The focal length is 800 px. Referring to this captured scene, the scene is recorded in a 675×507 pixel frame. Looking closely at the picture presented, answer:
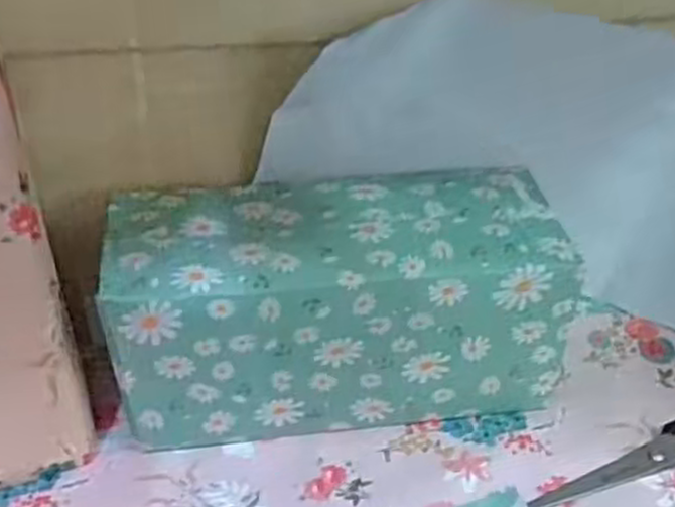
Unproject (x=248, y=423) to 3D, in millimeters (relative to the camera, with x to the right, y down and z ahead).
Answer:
(-38, 74, 344)

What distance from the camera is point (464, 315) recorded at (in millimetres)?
324

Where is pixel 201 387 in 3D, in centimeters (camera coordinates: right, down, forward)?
(-5.5, 5.5, 32.8)

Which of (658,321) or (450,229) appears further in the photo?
(658,321)

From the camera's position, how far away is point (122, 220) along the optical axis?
1.088ft

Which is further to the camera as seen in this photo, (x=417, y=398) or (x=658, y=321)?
(x=658, y=321)

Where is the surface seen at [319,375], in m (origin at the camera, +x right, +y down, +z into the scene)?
(-0.007, 0.051, 0.331)

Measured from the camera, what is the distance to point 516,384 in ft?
1.160

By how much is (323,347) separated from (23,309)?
113 mm

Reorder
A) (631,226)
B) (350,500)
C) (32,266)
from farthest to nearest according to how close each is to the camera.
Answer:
(631,226), (350,500), (32,266)

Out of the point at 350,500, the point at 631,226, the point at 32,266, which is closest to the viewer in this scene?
the point at 32,266

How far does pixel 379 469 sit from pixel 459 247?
0.331 feet

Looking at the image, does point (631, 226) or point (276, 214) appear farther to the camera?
point (631, 226)

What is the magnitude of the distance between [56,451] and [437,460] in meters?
0.160

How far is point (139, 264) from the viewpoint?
312mm

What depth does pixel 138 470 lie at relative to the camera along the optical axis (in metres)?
0.339

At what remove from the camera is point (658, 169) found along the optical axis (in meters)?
0.398

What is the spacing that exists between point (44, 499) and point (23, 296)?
0.096 meters

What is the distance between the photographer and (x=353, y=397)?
0.342 metres

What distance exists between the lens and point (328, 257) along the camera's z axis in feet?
1.043

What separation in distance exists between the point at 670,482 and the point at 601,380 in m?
0.061

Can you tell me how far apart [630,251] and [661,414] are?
0.092 m

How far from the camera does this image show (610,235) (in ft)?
1.364
